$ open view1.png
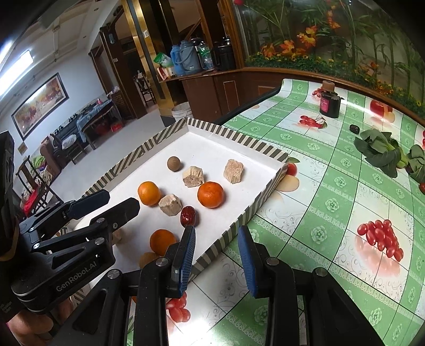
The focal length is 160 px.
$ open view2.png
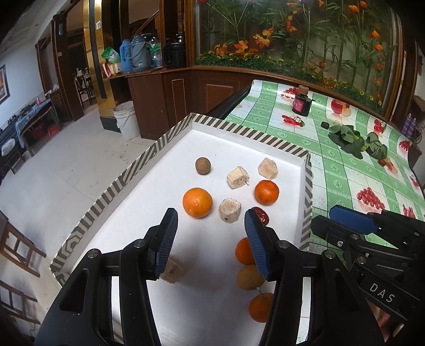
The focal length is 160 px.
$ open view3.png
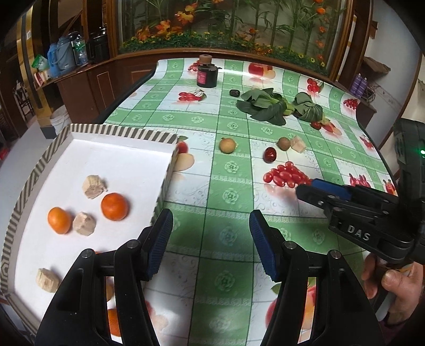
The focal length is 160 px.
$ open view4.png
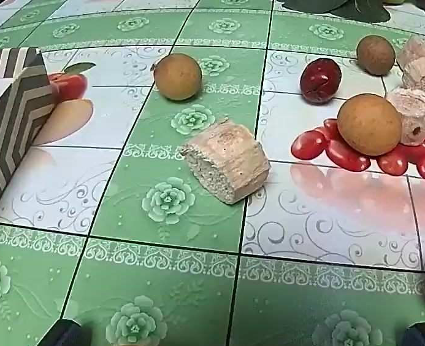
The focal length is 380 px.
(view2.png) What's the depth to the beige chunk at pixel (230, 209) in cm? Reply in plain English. The depth is 18.0 centimetres.
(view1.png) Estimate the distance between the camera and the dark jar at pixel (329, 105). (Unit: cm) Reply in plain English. About 29.0 centimetres.
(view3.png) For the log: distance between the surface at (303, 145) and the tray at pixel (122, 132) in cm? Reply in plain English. It's about 30.7 centimetres.
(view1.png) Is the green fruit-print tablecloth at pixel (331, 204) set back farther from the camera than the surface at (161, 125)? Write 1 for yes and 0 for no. 0
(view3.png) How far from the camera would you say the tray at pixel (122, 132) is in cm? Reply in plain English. The depth is 21.7 centimetres.
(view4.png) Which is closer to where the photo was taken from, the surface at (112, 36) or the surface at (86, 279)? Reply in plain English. Going with the surface at (86, 279).
